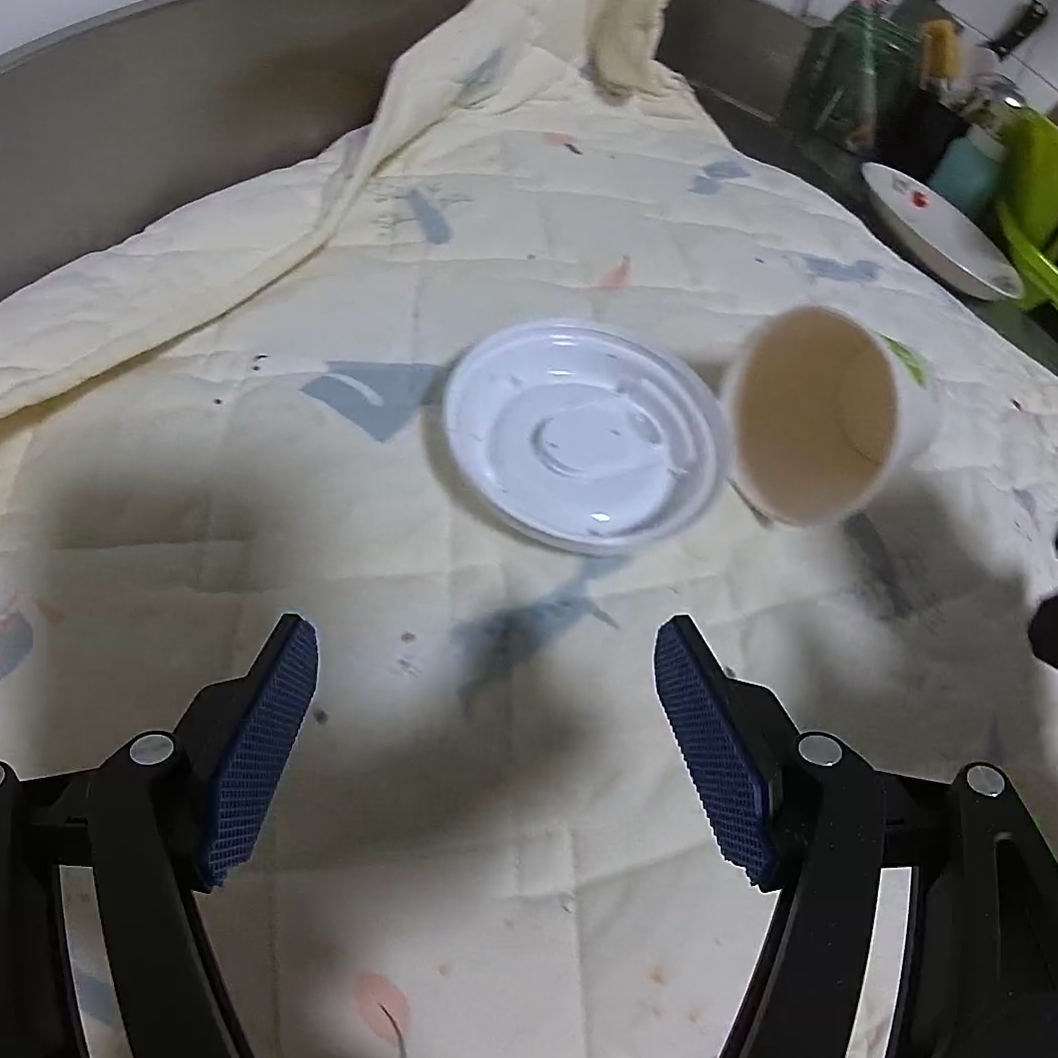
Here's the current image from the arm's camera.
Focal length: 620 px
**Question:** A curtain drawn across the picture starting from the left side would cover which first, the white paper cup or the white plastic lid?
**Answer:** the white plastic lid

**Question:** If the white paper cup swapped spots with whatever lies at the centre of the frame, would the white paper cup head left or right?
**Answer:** left

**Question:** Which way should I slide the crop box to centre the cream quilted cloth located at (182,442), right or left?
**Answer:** left

